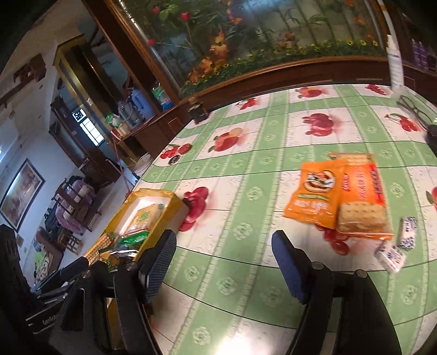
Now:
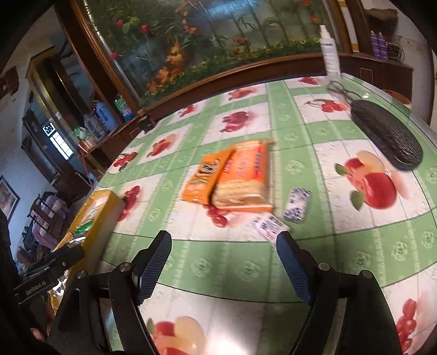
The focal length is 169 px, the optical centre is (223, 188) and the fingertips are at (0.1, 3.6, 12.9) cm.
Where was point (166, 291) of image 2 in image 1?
[272, 331]
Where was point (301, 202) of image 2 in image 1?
[413, 231]
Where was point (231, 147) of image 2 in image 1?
[335, 157]
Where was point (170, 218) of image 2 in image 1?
[269, 238]
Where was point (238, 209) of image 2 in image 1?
[361, 235]
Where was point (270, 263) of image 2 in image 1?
[387, 290]
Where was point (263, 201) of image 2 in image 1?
[386, 229]
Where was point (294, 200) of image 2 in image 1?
[408, 229]
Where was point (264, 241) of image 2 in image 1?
[382, 269]
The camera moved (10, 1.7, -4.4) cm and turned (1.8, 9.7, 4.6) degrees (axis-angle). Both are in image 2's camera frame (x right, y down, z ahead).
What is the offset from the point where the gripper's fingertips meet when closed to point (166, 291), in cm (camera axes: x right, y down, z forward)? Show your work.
Same point in image 1: (272, 331)
Lens distortion: too large to triangulate
Depth ≈ 15.2 cm
Right of the camera ≈ -6.2 cm
Down from the camera ≈ 11.4 cm
Offset = (right, down, depth) − fingertips = (-6.2, 11.4, 15.2) − (0.1, 3.6, 12.9) = (-6.3, 7.8, 2.3) cm
Is that point where the fingertips would close? no
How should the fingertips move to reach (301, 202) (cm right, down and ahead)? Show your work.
Same point in image 1: (413, 231)
Lens distortion: too large to triangulate
Depth ≈ 15.0 cm
Right of the camera ≈ 7.5 cm
Down from the camera ≈ 1.4 cm
Offset = (right, down, depth) − fingertips = (7.5, 1.4, 15.0) − (0.1, 3.6, 12.9) = (7.4, -2.2, 2.1) cm
Is that point where the fingertips would close? no
